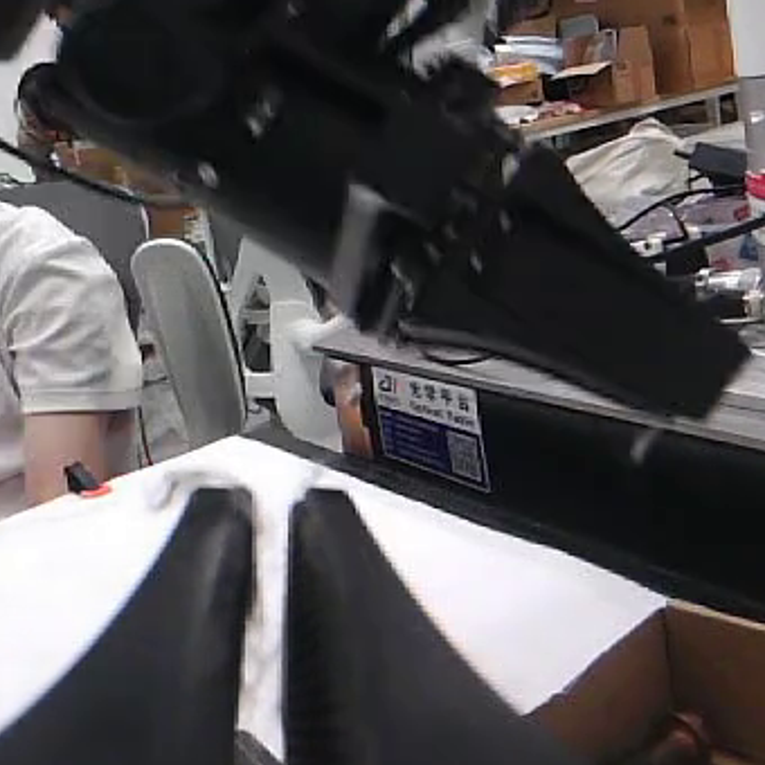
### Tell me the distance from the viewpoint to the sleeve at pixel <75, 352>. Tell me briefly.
In this image, the depth of the sleeve at pixel <75, 352> is roughly 94.7 centimetres.

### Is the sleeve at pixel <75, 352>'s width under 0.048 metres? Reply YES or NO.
NO

